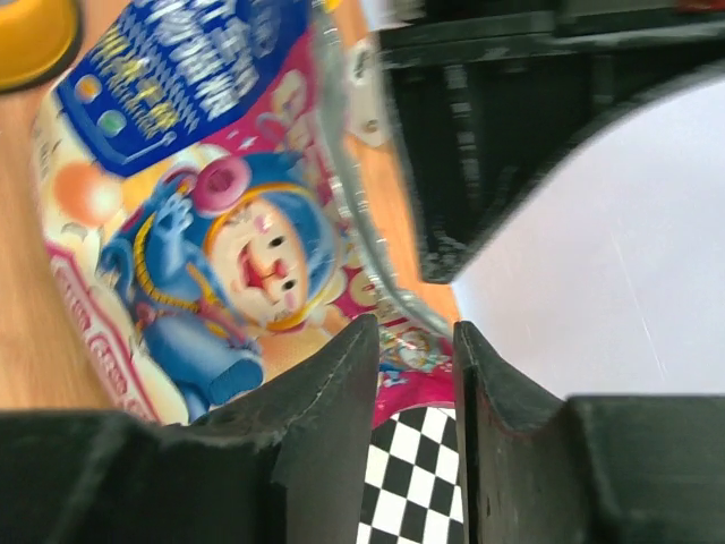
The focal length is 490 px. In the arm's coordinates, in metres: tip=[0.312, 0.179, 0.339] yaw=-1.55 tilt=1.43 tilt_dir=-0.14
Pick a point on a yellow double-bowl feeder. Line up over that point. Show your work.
Yellow double-bowl feeder: at (19, 34)
Spot straight below the gripper: (89, 437)
Gap right in the picture ≈ -0.133 m
Gap up in the picture ≈ 0.272 m
Picture right, in the arm's axes = (cos(yaw), sin(yaw)) = (cos(-1.55), sin(-1.55)) = (0.021, -1.000)
Picture up, in the arm's axes = (-sin(yaw), cos(yaw)) = (1.000, 0.021)
Move = gap right × picture right + gap up × picture up = -0.133 × (0.021, -1.000) + 0.272 × (1.000, 0.021) = (0.269, 0.139) m
Goal = tip + move = (0.312, 0.179) + (0.269, 0.139) = (0.581, 0.318) m
Distance to move = √(0.269² + 0.139²) = 0.303 m
Lined up already (within 0.02 m)? 0.303 ≥ 0.02, so no
